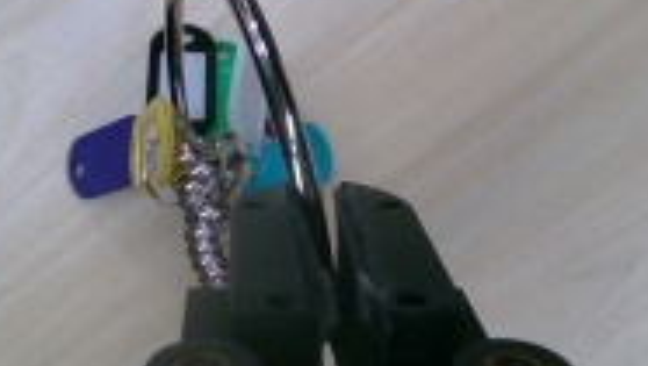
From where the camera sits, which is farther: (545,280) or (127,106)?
(545,280)

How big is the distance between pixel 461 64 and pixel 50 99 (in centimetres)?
14.0

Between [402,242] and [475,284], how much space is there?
18.5cm

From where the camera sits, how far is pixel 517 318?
0.276m

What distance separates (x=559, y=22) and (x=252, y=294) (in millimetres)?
212

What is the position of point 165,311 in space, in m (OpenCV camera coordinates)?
(-0.056, 0.045, 0.260)

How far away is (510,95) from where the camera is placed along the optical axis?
0.873ft

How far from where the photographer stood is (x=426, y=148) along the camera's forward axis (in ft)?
0.869

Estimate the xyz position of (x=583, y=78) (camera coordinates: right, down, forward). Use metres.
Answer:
(0.087, -0.035, 0.268)

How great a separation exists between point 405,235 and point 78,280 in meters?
0.188

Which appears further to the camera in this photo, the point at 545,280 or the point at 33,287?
the point at 545,280

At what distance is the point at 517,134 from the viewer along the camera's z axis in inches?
10.55

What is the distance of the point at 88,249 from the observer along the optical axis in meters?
0.255

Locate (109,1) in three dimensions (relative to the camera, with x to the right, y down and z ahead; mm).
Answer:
(-72, -60, 246)

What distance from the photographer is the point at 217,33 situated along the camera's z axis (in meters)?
0.251

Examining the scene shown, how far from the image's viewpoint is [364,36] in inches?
10.14

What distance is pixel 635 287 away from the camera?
0.279m

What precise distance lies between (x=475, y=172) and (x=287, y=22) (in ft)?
0.271

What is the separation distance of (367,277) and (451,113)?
184 millimetres

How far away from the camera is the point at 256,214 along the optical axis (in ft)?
0.362
